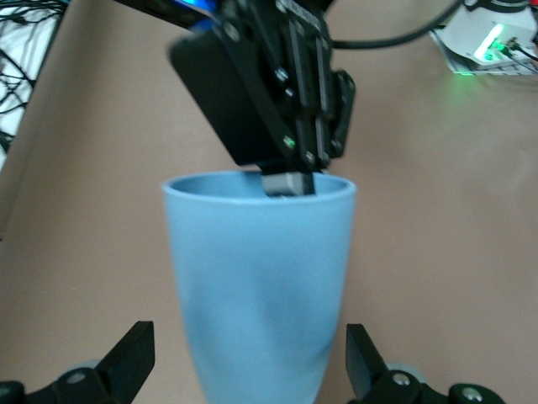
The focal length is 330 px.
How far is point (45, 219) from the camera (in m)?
0.51
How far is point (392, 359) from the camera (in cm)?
43.6
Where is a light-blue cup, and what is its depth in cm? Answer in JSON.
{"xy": [261, 260], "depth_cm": 17.6}
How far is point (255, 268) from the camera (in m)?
0.18
